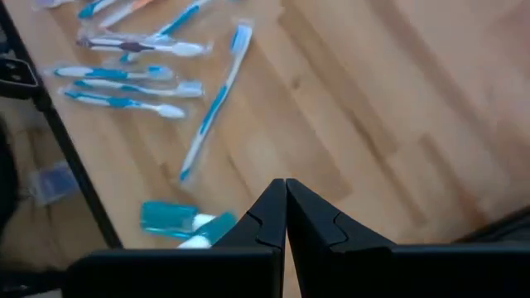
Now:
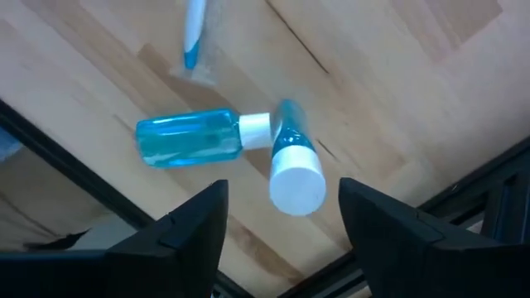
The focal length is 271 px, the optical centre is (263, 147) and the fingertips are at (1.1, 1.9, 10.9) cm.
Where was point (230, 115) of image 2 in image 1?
[193, 213]
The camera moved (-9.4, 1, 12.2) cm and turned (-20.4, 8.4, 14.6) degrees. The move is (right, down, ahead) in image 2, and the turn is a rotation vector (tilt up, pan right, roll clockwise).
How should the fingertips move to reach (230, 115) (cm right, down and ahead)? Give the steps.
Match in image 1: (193, 213)
Lens distortion: small
With the camera's turn undone = (193, 213) rotated by (20.4, -8.4, -14.6) degrees = (159, 138)
Disparity in x = 159 - 230 = -71 px
Pixels from centre = 159 - 263 = -104 px
Depth = (focal length * move right - pixels from centre * move ahead) / disparity = (271 * (-9.4) - (-104) * 12.2) / (-71) = (-2547.4 - (-1268.8)) / (-71) = -1278.6 / (-71) = 18.0 cm
Right of the camera = (x - centre x) * depth / focal length = (230 - 263) * 18.0 / 271 = -2.2 cm
Down from the camera = (y - centre y) * depth / focal length = (115 - 147) * 18.0 / 271 = -2.1 cm
Offset = (right, down, depth) - fingertips = (-2.2, -2.1, 18.0) - (1.1, 1.9, 10.9) = (-3.3, -4.0, 7.1) cm
Between the fingers? no
